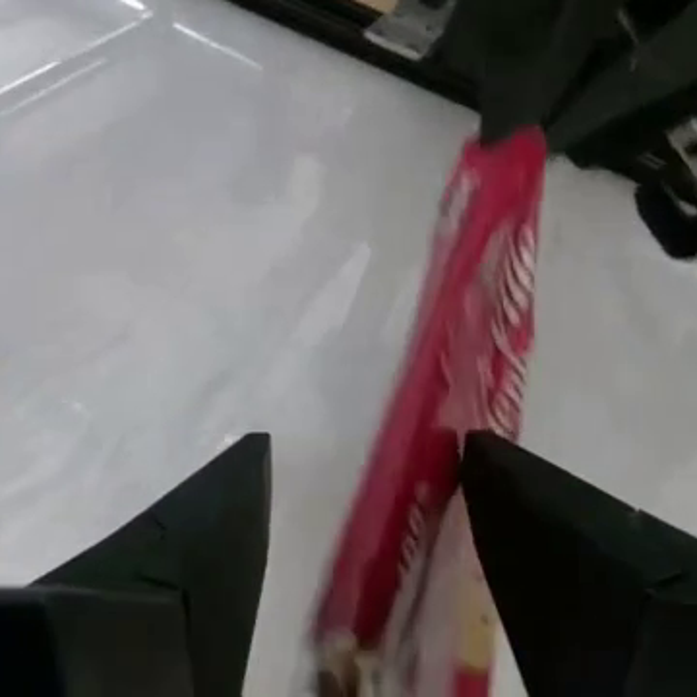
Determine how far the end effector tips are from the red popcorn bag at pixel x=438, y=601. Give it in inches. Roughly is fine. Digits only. 1
